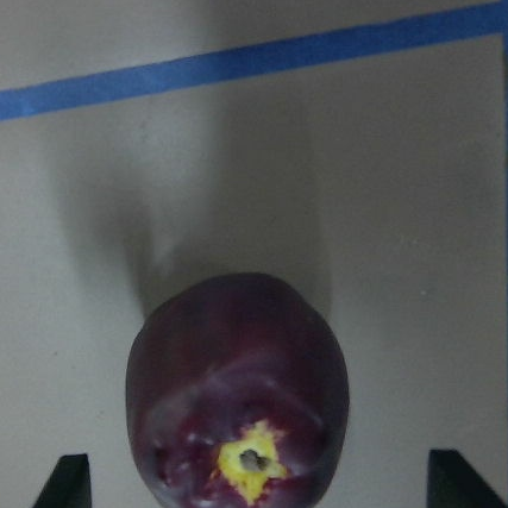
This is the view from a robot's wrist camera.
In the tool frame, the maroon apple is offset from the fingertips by 6 mm to the left, 30 mm up and 23 mm back.
